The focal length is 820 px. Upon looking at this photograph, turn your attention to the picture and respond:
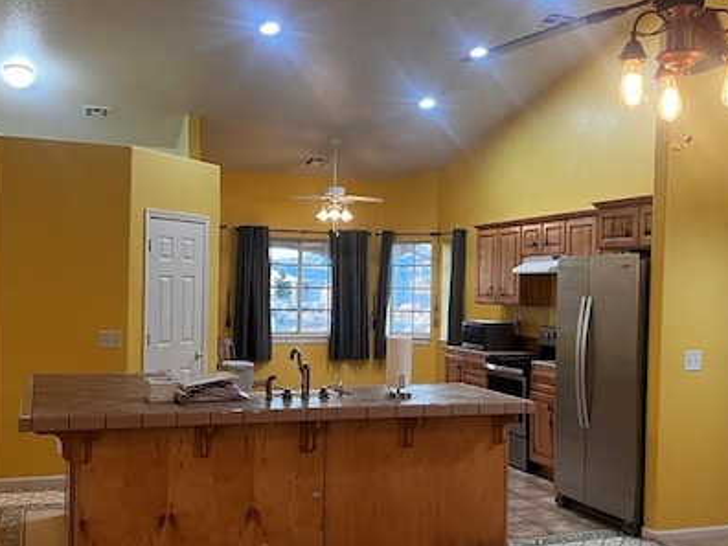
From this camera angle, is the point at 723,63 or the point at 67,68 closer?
the point at 723,63

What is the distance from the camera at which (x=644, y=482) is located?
479 cm

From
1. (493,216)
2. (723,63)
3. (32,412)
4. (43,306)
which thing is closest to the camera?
(723,63)

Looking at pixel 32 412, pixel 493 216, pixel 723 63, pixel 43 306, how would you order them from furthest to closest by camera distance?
pixel 493 216
pixel 43 306
pixel 32 412
pixel 723 63

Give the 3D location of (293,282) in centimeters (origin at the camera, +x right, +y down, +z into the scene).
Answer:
(-82, 11, 942)

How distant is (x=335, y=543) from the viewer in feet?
13.2

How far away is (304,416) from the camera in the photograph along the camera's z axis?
12.6ft

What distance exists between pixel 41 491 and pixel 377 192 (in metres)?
5.28

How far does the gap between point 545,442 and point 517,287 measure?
166 cm

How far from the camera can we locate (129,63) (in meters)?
6.22

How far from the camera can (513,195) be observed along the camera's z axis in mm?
7734

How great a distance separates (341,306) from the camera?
9.29m

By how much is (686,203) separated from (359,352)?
5.19 meters

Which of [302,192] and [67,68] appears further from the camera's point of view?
[302,192]

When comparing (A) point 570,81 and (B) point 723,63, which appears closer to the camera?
(B) point 723,63

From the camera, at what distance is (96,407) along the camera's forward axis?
12.3 feet

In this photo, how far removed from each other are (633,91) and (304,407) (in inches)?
79.3

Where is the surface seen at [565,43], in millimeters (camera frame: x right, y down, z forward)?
(1554, -1770, 6332)

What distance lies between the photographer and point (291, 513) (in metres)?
3.97

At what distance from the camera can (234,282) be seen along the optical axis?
896 cm

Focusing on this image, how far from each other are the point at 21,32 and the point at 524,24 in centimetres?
349

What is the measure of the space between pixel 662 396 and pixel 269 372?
5270 mm

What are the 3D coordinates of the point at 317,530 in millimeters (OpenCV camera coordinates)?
(-231, 1274, 4003)
